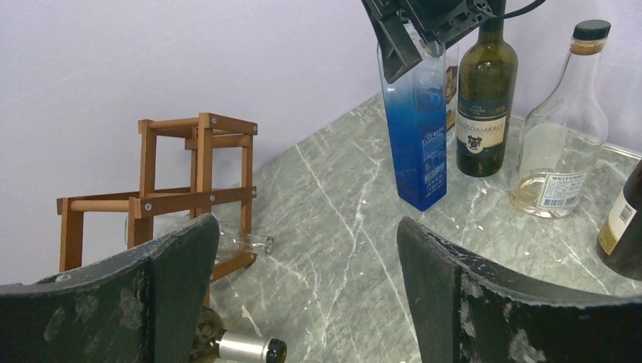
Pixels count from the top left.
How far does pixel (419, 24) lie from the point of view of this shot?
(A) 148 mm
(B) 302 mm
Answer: (B)
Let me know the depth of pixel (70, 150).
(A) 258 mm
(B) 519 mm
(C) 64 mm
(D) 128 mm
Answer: (B)
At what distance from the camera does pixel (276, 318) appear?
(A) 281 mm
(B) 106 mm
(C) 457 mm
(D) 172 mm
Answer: (C)
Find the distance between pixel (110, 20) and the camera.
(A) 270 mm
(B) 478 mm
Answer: (B)
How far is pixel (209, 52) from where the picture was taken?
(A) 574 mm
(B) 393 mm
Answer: (A)
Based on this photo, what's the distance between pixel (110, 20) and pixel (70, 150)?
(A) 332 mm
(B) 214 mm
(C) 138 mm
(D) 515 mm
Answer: (B)
